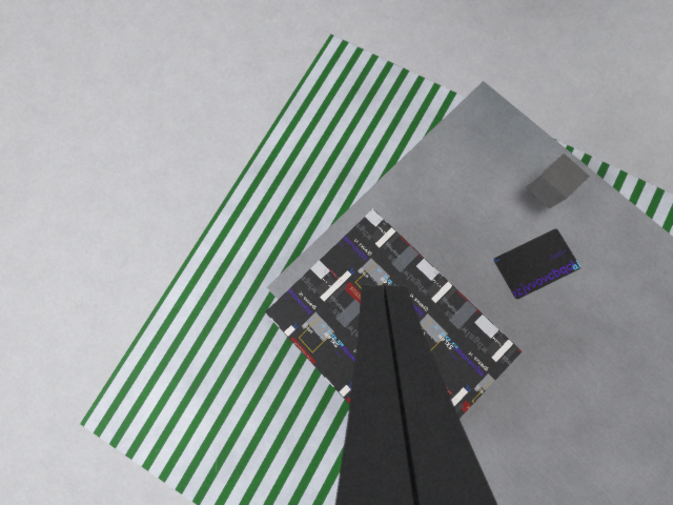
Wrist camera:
Please estimate how far the cube @ column 557, row 181 lies ahead of the gripper tips along its pointing axis.
(1) 33.1 cm (2) 19.1 cm

1

how far is the hand from the card at the finger tips
(1) 69.1 cm (2) 41.8 cm (3) 114.1 cm

2

Which side would I find the box @ column 439, row 306 on relative to my fingers, left or right?
(1) right (2) left

1

Side offset from my fingertips to the cube @ column 557, row 181?
(1) left: 23.0 cm (2) right: 23.0 cm

2

Which way must you shift to be aligned with the spot at pixel column 485, row 228: left or right?
(1) left (2) right

2

For alignment with the spot at pixel column 325, row 182, what lateral step should the arm take?
(1) right: 3.2 cm (2) left: 3.2 cm

2

Is the gripper going to be short of the box @ column 439, row 306 even after moving 38 cm in the direction it points?
(1) No (2) Yes

1

